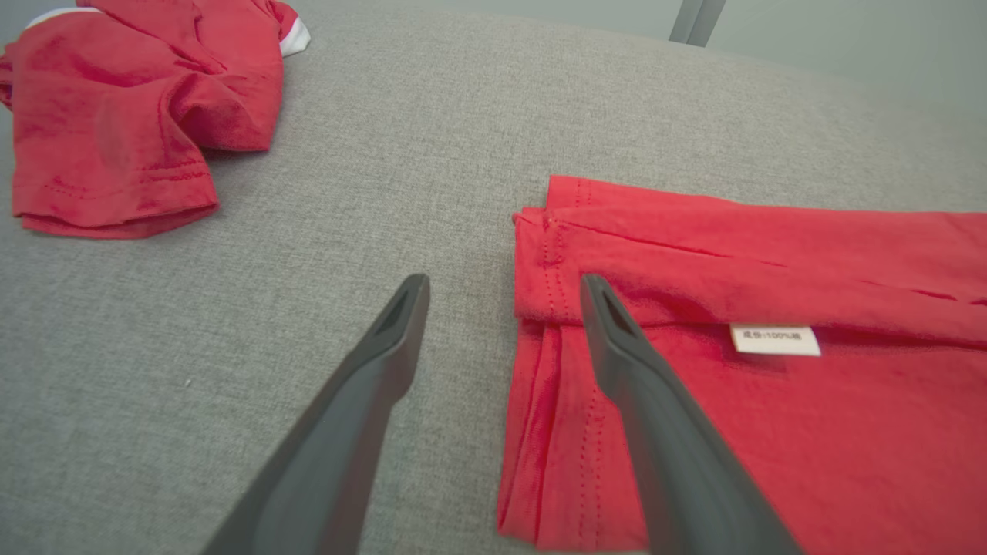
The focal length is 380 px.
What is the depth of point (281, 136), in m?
0.195
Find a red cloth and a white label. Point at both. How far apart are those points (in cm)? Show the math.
Red cloth: pixel (770, 262), depth ≈ 13.4 cm
White label: pixel (774, 338), depth ≈ 12.4 cm
Gap across the image ≈ 2.6 cm
Depth gap = 13.4 - 12.4 = 1.0 cm
Total distance = √(gap across the image² + depth gap²) = √(2.6² + 1.0²) = 2.8 cm
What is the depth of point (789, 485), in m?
0.111
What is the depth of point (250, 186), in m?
0.172
